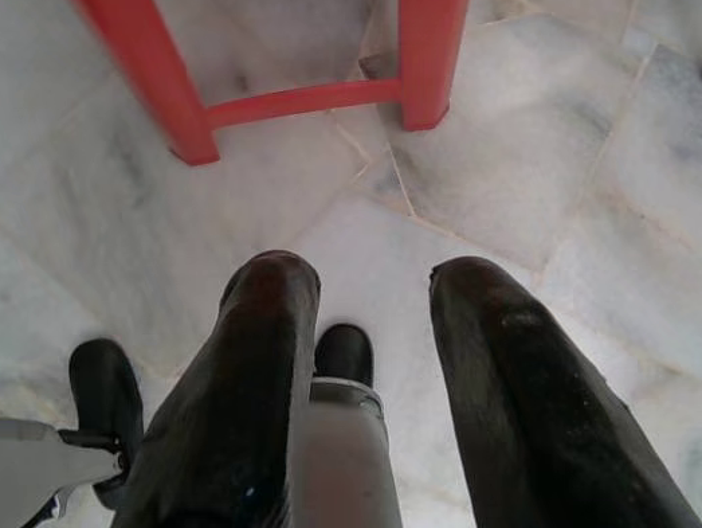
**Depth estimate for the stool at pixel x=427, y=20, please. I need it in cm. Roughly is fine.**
Approximately 43 centimetres

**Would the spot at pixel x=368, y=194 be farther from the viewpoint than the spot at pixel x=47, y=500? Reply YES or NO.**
YES

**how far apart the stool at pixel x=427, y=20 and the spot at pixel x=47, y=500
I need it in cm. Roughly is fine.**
Approximately 48 centimetres

